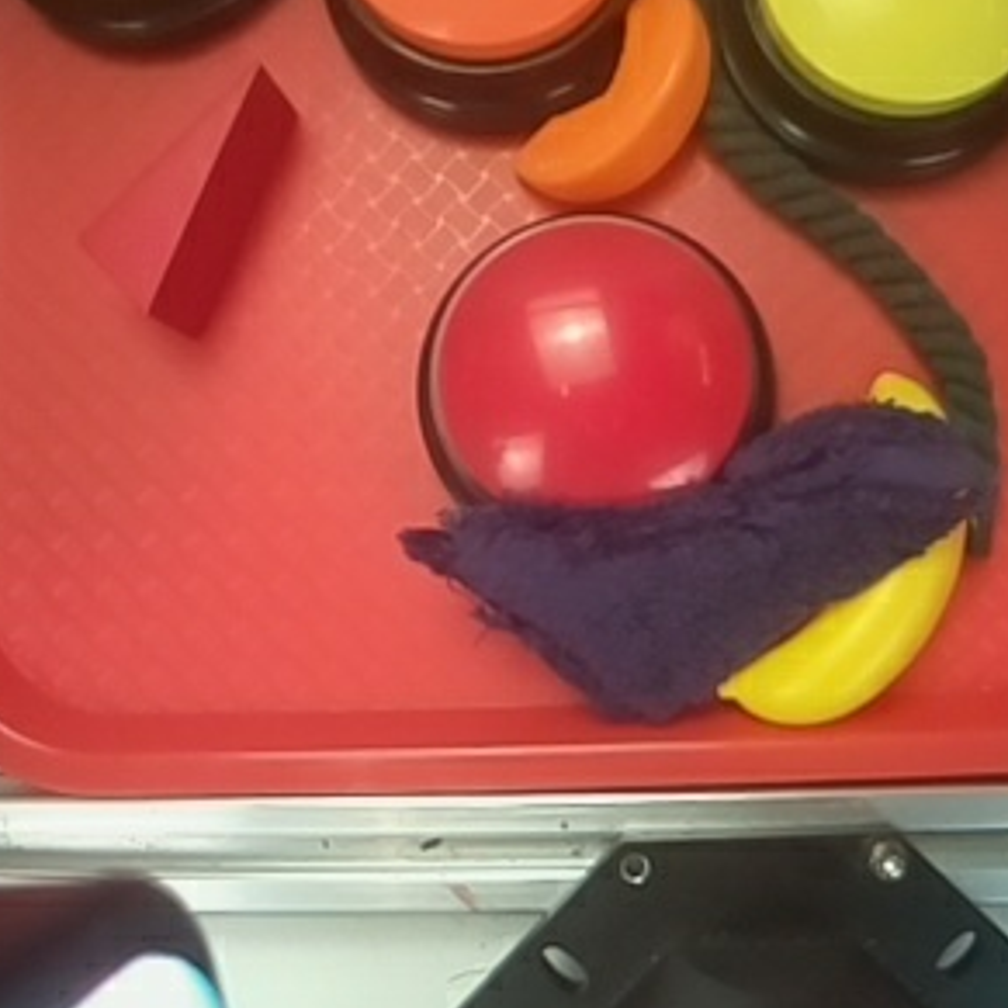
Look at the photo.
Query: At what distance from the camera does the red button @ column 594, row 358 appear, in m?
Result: That's 0.25 metres.
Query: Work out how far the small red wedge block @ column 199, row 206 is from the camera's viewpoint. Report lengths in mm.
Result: Looks like 265 millimetres.
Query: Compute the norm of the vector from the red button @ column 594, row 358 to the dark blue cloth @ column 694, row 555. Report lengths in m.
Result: Approximately 0.05 metres.
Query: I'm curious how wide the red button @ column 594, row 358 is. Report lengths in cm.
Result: 8 centimetres wide.
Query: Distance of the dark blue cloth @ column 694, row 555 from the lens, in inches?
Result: Roughly 10 inches from the viewpoint.
